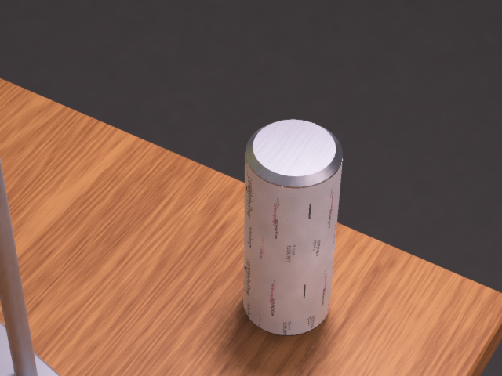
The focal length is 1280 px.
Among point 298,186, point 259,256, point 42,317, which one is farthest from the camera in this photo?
point 42,317

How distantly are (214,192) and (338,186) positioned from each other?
0.566 feet

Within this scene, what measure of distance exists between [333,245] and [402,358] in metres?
0.084

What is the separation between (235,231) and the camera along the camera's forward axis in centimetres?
83.1

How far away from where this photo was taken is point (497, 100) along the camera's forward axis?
6.552ft

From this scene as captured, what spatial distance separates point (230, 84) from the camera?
201.5 centimetres

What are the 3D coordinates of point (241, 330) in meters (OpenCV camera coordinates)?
(-0.005, 0.086, 0.773)

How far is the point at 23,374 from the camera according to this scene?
72.0cm

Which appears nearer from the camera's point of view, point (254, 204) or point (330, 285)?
point (254, 204)

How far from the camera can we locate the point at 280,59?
206.2 cm

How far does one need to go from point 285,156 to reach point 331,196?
0.034m

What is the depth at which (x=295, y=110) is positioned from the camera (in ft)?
6.475

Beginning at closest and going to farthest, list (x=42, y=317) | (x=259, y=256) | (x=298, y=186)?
(x=298, y=186) < (x=259, y=256) < (x=42, y=317)

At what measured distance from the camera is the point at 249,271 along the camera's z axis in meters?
0.745

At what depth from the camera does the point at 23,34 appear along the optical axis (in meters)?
2.098

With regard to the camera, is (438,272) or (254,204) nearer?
(254,204)

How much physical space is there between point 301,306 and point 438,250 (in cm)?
104.9

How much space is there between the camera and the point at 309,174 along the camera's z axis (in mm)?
677

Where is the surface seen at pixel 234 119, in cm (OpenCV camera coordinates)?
(-2.6, -10.5, 195.7)

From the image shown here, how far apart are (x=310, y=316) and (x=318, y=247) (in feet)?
0.191

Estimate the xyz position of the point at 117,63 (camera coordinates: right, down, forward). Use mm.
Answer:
(-214, -199, 2048)

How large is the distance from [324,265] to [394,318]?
0.246 ft

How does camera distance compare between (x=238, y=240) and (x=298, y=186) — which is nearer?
(x=298, y=186)
